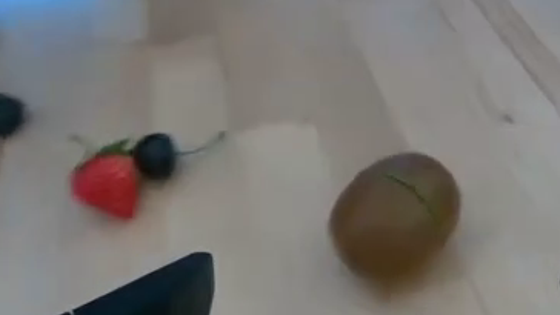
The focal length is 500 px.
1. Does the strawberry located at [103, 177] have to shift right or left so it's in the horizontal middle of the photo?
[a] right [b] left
a
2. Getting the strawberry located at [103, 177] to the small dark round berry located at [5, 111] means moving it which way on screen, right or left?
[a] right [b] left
b
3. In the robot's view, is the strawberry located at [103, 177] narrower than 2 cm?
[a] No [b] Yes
a
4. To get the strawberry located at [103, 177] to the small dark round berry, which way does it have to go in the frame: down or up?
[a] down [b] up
b
